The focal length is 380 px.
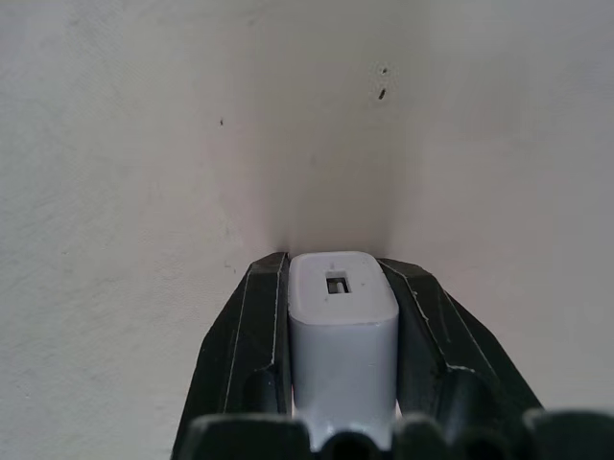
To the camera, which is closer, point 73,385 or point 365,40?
point 365,40

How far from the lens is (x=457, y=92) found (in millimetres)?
88

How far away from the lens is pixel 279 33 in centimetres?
8.3

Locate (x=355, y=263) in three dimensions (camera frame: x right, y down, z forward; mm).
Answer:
(12, 8, 87)

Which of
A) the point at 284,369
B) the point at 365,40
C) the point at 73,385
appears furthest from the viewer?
the point at 73,385

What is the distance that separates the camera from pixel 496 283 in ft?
0.350

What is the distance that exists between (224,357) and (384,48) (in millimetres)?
73

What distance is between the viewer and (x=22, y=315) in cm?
10.8

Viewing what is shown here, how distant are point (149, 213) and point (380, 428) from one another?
0.245 feet

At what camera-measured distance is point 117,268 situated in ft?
0.337

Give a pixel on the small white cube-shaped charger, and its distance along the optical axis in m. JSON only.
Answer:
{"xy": [343, 325], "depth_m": 0.072}

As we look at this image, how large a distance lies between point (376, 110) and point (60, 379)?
124 millimetres

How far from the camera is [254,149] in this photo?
3.61 inches

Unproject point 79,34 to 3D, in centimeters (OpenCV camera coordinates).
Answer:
(-4.9, -4.3, 8.2)

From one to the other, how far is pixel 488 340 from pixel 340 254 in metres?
0.042

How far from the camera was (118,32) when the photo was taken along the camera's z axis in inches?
3.25

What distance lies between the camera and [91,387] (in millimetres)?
119

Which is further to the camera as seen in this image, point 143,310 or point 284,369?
point 143,310
